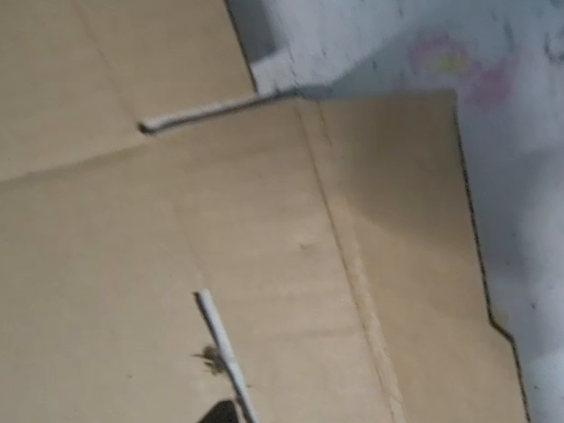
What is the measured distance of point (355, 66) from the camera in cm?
11.6

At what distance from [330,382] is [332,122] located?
0.280 ft

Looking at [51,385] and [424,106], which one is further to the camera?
[51,385]

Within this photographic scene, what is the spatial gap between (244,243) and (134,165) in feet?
0.13

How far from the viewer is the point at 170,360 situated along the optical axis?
0.620ft

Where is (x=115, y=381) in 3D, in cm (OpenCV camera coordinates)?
(-5.8, 5.9, 20.6)

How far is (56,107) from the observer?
162 millimetres

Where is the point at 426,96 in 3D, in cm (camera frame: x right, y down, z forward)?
(3.7, -2.7, 11.0)

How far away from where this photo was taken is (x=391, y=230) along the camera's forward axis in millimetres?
130

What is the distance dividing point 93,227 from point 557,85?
150 millimetres

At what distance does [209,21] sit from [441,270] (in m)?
0.09

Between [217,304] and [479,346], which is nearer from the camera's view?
[479,346]

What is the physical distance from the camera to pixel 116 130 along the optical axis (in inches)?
6.14

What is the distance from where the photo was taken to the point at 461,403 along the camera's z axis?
144 mm

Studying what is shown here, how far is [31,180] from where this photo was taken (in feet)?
0.58

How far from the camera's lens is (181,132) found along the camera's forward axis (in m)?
0.15

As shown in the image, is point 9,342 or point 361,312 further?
point 9,342
